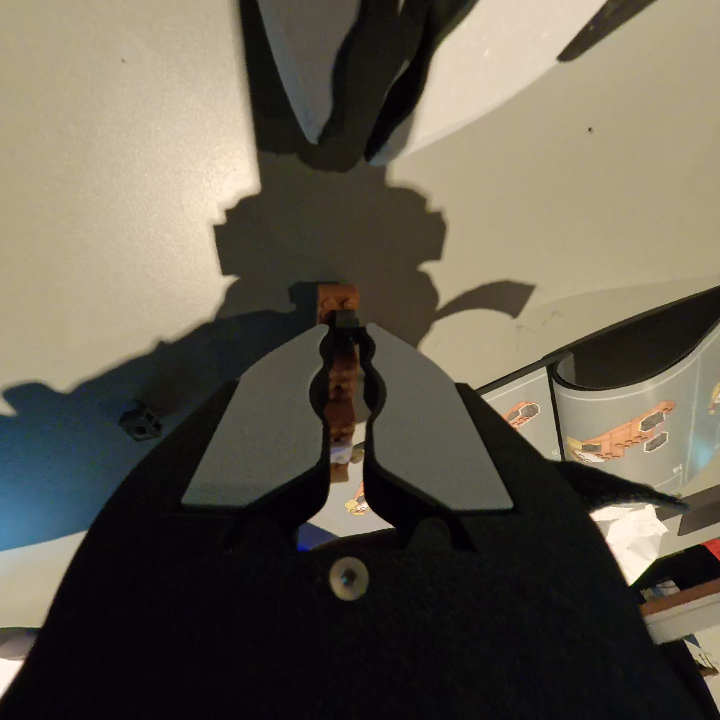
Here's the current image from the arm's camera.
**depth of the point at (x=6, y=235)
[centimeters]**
11 centimeters, roughly.

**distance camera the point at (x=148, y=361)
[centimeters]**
Looks like 15 centimeters.

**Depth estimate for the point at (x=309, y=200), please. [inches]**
The point at (x=309, y=200) sits about 5 inches away.

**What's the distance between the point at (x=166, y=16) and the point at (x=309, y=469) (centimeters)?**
approx 13 centimeters

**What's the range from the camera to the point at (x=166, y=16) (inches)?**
About 3 inches.

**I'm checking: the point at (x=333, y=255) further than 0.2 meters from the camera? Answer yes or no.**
No

